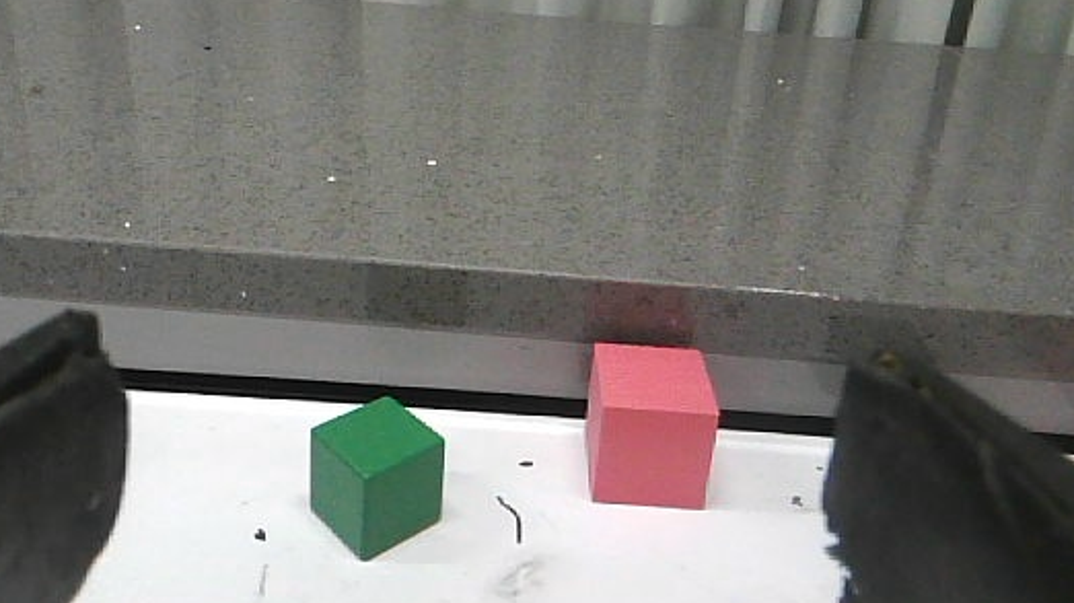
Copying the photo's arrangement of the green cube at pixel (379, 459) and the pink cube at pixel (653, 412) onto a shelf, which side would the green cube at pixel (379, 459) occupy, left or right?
left
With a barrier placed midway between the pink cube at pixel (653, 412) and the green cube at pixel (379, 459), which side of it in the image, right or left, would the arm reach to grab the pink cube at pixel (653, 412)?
right
